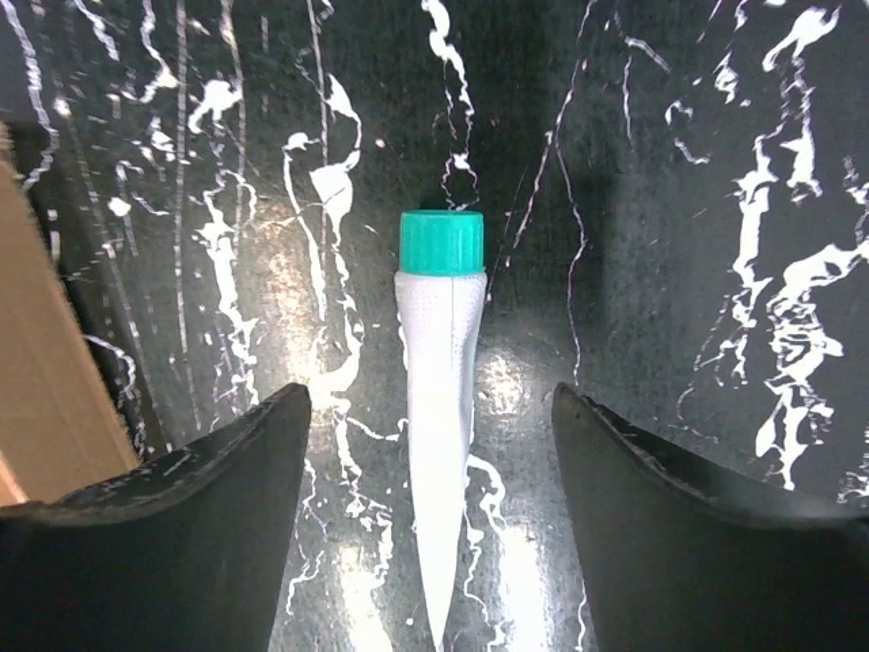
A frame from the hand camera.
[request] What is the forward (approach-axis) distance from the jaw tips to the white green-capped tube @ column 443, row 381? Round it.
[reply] around 0.02m
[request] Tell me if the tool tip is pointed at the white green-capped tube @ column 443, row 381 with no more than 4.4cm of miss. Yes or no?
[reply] yes
